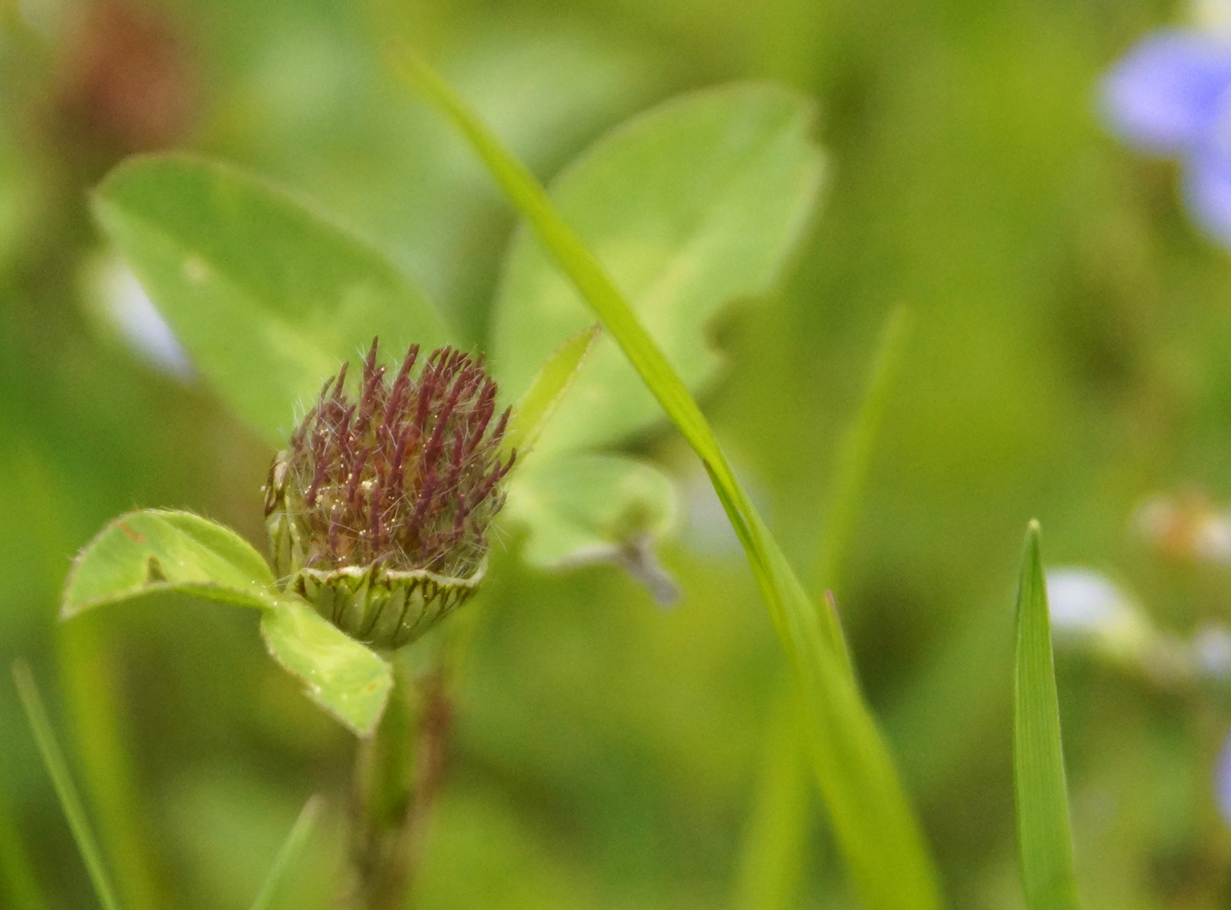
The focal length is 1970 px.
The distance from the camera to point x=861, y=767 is 9 cm.
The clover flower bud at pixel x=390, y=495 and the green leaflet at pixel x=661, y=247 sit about 3 cm from each other.
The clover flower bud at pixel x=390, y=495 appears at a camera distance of 9 cm.
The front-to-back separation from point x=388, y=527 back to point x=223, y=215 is 2 cm.
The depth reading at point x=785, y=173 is 11 cm.
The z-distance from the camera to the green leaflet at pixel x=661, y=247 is 11 cm.
